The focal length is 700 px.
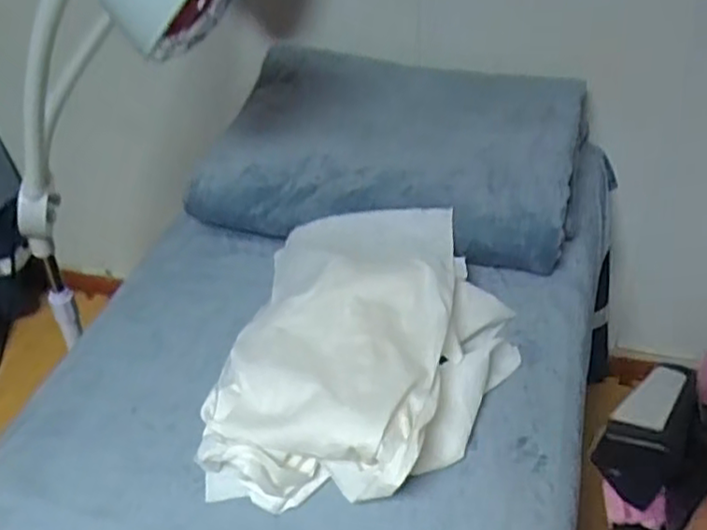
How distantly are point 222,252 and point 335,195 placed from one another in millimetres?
201

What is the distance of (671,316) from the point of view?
159.7cm

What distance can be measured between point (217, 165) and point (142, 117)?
1.685 ft

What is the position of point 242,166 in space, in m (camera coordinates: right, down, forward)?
(-0.162, -0.144, 1.032)

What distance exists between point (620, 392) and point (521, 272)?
0.644m

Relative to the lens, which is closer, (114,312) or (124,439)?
(124,439)

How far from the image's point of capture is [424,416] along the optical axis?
74.8 centimetres

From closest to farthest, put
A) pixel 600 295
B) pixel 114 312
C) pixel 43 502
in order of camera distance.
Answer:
pixel 43 502, pixel 114 312, pixel 600 295

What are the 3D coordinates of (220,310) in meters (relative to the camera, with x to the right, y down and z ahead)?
(-0.190, 0.065, 1.014)

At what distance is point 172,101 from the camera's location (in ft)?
4.678

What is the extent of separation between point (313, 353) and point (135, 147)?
36.07 inches

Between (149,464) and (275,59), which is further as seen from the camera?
(275,59)

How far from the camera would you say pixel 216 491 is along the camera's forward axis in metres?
0.798

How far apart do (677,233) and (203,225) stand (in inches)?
42.33

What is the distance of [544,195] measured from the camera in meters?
0.980

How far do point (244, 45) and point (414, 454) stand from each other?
85.3 centimetres

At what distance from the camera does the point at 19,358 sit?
1.629 m

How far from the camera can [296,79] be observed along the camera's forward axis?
111.7 cm

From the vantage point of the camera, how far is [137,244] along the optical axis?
174.5cm

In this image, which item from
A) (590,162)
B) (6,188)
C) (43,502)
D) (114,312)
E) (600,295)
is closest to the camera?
(43,502)

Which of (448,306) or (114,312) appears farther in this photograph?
(114,312)

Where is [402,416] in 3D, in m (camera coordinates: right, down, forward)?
(0.052, 0.161, 0.737)

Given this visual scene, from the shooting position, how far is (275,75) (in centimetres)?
113.1
